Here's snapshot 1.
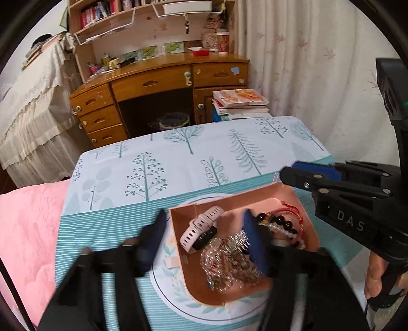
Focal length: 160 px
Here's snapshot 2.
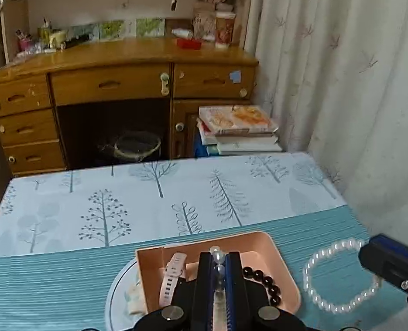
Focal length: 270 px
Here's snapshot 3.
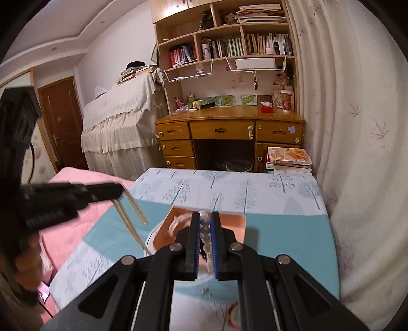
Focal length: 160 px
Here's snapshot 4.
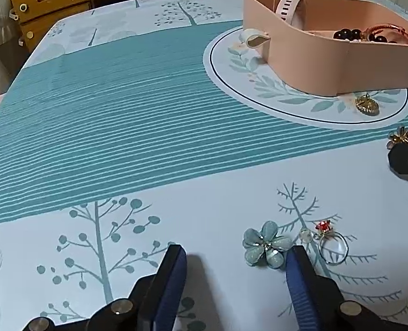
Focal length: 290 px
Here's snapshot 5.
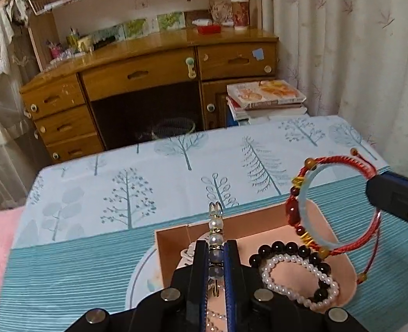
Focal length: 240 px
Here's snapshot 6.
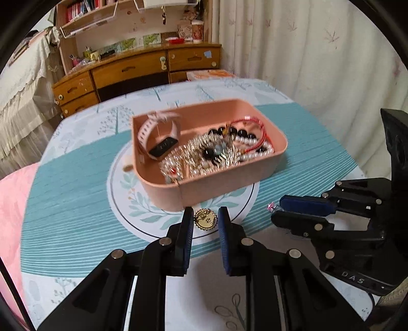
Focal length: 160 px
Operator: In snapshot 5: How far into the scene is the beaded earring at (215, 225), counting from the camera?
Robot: The beaded earring at (215, 225) sits about 13.0cm away.
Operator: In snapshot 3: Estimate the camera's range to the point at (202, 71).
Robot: The camera is 132.3cm from the point at (202, 71).
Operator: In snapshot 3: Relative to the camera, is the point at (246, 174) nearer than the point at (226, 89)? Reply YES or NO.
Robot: YES
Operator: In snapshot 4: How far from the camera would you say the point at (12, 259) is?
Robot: Close to 13.2cm.
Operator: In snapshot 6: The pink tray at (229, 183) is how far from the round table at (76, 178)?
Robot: They're about 22.6cm apart.
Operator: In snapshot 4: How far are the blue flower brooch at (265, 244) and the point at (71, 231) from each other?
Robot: About 10.3cm apart.
